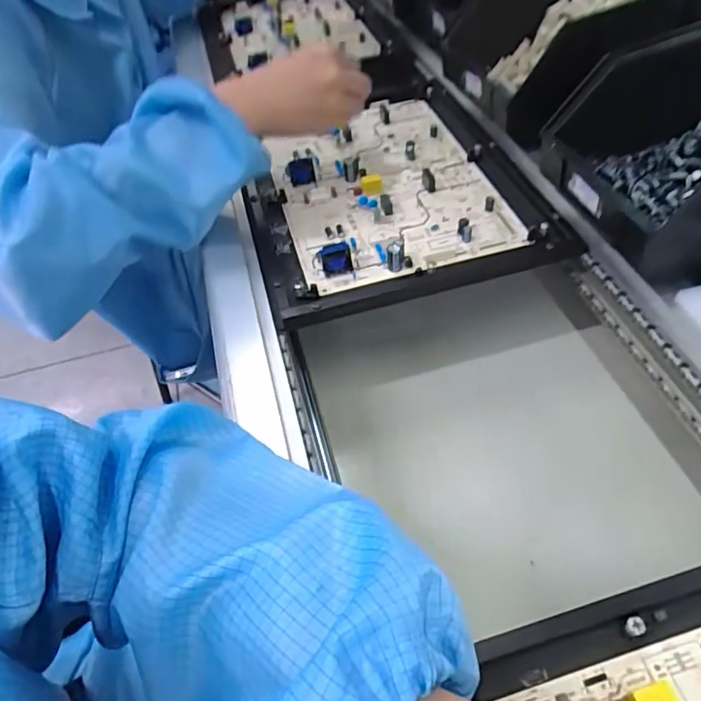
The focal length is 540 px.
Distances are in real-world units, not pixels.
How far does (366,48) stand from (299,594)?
2.470ft

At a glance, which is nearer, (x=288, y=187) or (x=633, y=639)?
(x=633, y=639)

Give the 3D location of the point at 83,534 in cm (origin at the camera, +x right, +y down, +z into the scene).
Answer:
(-12.2, 8.4, 24.7)

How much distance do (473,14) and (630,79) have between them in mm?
189

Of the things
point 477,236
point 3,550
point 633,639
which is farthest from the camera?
point 477,236

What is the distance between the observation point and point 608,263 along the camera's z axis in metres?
0.443

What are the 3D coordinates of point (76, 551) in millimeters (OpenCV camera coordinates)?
(-123, 91, 244)

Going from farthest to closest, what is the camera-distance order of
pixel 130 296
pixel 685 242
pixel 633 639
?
pixel 130 296 > pixel 685 242 > pixel 633 639

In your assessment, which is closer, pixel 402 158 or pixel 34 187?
pixel 34 187

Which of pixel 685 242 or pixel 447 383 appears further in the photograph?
pixel 447 383

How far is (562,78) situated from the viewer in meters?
0.483

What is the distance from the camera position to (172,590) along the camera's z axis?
8.57 inches

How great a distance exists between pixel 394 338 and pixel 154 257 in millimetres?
351

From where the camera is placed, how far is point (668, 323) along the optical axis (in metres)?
0.388

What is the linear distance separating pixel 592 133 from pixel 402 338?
0.788 feet

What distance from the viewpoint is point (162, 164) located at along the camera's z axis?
16.89 inches

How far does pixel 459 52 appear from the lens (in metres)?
0.558

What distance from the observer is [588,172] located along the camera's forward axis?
1.471 feet

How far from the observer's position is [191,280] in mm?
726

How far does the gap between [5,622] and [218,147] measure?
338 mm

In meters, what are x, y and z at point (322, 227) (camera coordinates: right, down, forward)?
(-0.026, -0.114, 0.503)

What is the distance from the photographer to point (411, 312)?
505 mm

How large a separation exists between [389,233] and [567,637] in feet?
1.125
